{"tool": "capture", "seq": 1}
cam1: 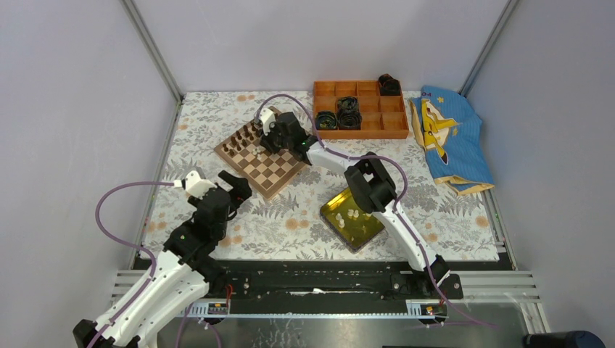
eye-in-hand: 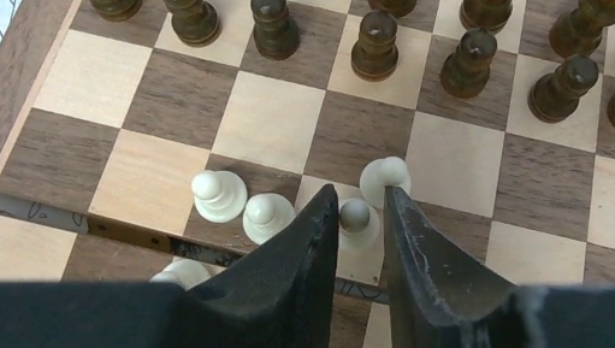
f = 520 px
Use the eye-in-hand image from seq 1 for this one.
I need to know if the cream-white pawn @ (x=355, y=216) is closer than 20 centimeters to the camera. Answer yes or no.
Yes.
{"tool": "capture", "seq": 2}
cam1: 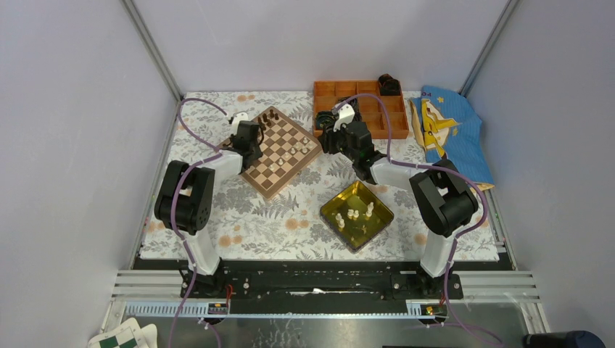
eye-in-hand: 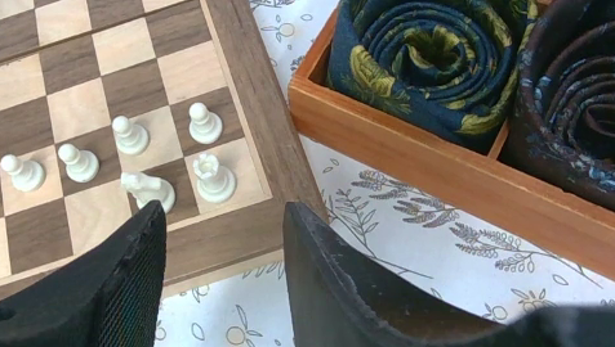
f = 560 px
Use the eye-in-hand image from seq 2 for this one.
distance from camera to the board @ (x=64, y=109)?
27.2 centimeters.
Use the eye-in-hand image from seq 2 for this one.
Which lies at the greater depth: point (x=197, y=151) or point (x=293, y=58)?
Point (x=293, y=58).
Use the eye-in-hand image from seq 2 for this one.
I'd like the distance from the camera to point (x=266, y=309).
26.0 centimeters.
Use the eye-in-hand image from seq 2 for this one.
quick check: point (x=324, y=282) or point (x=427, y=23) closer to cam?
Point (x=324, y=282).
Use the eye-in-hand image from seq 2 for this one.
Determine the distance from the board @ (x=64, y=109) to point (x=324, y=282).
22.6 centimeters.
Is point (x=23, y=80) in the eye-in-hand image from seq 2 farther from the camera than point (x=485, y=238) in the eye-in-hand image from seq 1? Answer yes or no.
Yes.
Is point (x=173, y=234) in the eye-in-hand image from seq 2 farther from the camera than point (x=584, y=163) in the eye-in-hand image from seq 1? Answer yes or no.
Yes.
